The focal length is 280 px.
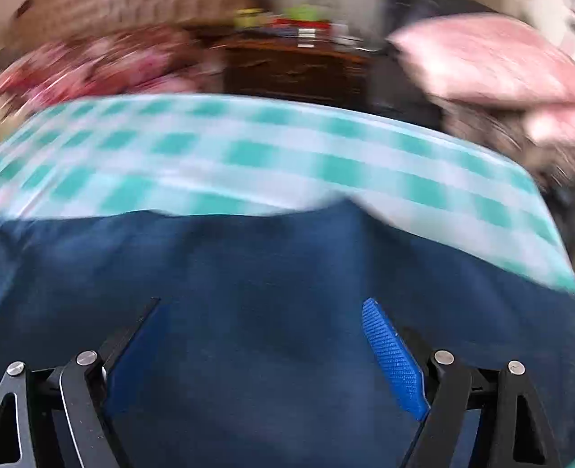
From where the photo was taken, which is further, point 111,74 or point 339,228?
point 111,74

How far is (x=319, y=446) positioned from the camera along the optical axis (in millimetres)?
132

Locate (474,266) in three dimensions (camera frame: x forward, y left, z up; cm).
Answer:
(20.9, -16.9, -3.0)

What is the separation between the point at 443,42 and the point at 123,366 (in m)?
0.837

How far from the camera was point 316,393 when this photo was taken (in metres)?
0.154

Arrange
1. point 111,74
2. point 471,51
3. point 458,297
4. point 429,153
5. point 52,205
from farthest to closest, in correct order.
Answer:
point 111,74
point 471,51
point 429,153
point 52,205
point 458,297

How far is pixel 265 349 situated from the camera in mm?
171

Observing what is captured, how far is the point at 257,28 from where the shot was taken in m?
0.947

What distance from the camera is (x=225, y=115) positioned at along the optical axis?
1.301 feet

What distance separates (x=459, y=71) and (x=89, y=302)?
2.471ft

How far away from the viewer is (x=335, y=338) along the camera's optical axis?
0.578 ft

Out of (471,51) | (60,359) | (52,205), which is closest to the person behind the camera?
(60,359)

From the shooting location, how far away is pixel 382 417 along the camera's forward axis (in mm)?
143

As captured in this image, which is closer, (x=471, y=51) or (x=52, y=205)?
(x=52, y=205)

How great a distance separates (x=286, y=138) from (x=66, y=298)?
31.8cm

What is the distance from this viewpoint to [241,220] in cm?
23.8

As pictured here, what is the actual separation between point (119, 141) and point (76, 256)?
22.2cm

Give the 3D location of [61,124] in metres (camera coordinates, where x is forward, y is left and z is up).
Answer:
(0.404, 0.468, 0.229)

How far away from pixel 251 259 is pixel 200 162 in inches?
6.46

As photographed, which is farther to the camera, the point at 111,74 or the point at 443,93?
the point at 111,74

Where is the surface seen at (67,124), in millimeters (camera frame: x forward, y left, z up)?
(402, 445, 223)

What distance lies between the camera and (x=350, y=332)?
0.177m

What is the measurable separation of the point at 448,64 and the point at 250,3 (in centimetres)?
97.4
